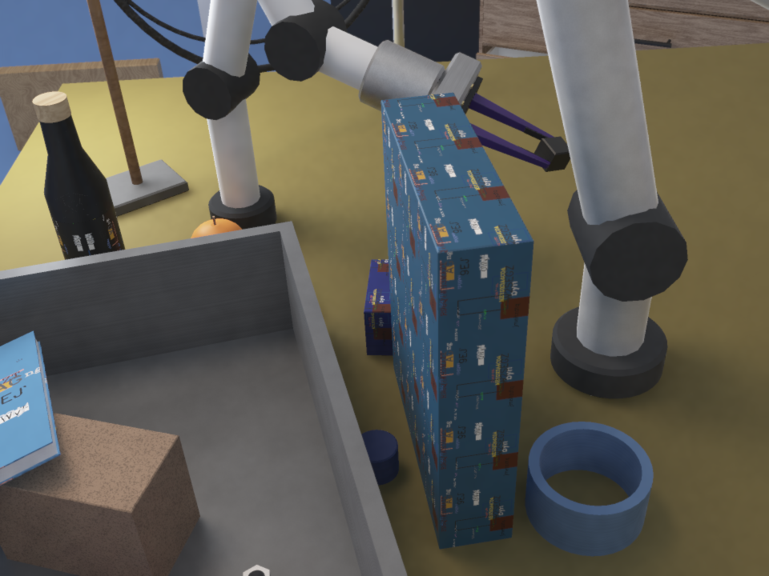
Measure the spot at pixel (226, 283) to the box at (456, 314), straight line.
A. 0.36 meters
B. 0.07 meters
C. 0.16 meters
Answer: A
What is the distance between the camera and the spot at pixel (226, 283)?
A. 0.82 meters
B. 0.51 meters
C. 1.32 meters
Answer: A
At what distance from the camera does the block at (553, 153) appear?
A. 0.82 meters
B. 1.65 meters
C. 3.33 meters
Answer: A
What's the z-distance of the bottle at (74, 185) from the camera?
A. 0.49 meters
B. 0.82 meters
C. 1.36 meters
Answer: B
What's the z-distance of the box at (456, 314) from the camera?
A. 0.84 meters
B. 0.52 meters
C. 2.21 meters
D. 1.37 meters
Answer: B
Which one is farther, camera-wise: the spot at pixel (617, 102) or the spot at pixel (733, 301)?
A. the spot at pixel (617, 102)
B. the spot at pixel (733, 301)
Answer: B
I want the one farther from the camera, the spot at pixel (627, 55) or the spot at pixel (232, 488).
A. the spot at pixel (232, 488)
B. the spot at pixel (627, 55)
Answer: A
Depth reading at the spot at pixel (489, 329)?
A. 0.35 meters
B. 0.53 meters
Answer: B
